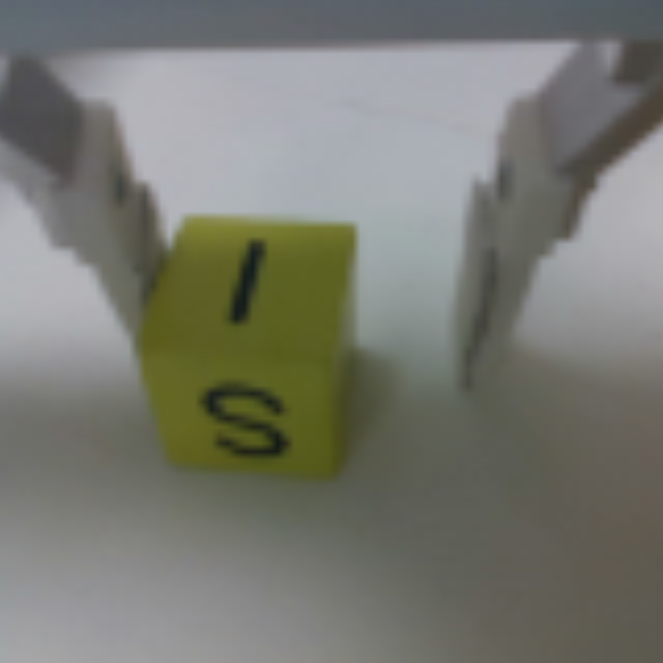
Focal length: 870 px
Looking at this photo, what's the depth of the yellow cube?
0.145 m
